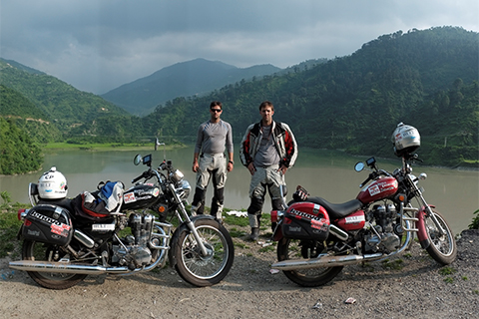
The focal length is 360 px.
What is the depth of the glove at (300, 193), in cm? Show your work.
Endpoints: (292, 195), (309, 195)
True size ≈ 16.9 cm
Size in pixels = 309 - 292 = 17 px
Distance from the camera = focal length * true size / size in pixels = 360 * 16.9 / 17 = 357.9 cm
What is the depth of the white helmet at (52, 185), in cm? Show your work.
Endpoints: (52, 166), (52, 199)
True size ≈ 31.1 cm
Size in pixels = 199 - 166 = 33 px
Distance from the camera = focal length * true size / size in pixels = 360 * 31.1 / 33 = 339.3 cm
